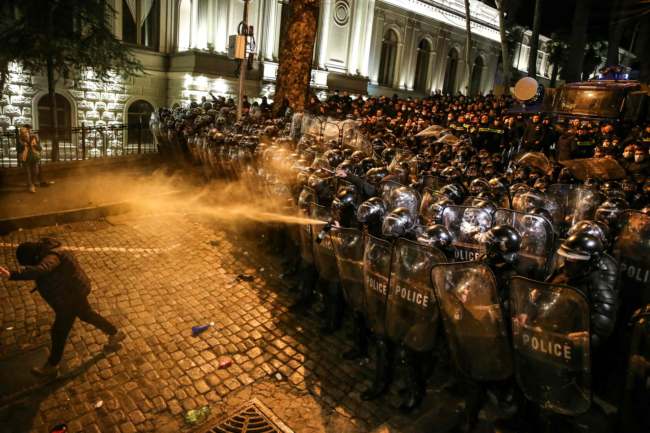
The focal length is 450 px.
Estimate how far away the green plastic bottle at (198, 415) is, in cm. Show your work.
Edges: (184, 419), (211, 411)
True size ≈ 25.3 cm
Size in pixels = sqrt((211 - 184)^2 + (419 - 411)^2) = 28 px
Distance from the camera = focal length * true size / size in pixels = 450 * 25.3 / 28 = 406.6 cm
